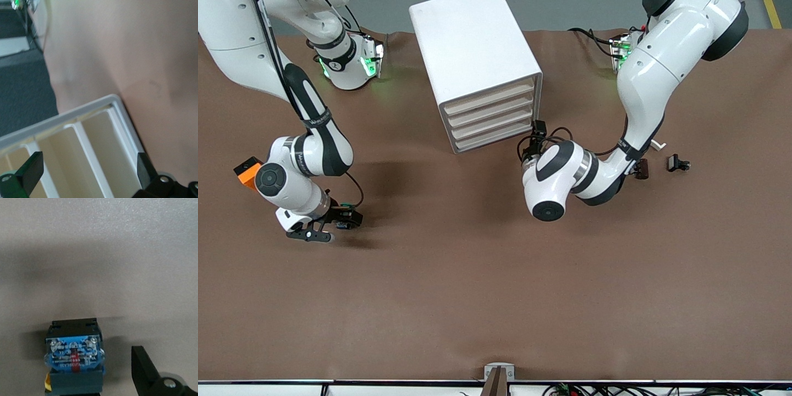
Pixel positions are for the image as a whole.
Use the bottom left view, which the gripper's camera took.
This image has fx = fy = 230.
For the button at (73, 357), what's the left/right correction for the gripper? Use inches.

0.3 inches to the right

